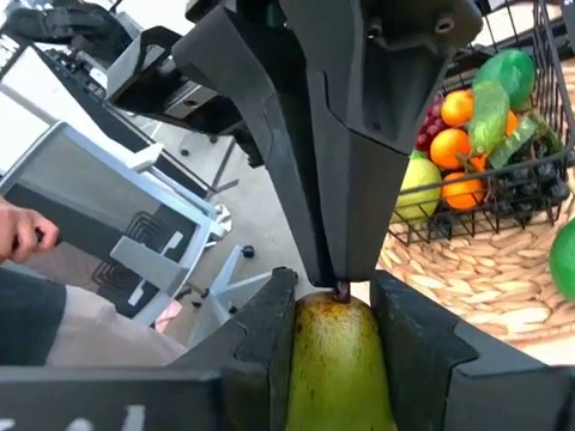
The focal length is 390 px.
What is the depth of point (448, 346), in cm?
6.5
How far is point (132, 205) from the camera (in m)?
1.341
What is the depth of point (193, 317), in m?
1.892
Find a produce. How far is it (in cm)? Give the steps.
Location: (509, 67)
Edge pixels: (485, 62), (532, 89)
Span in the image = sqrt((532 - 485)^2 + (89 - 62)^2) = 54 px
True span: about 6.4 cm
Depth = focal length * true span / span in the image = 390 * 6.4 / 54 = 46.2 cm
